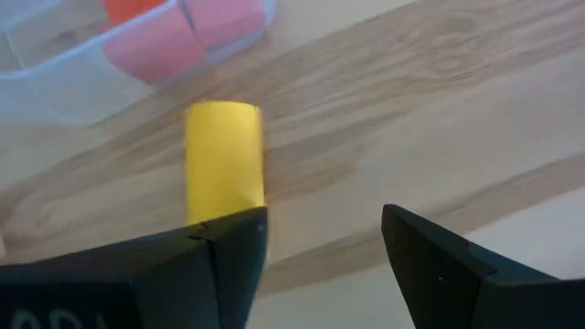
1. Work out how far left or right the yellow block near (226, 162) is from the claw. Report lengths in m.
Left: 0.036 m.
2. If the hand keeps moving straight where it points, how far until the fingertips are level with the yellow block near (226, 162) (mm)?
8 mm.
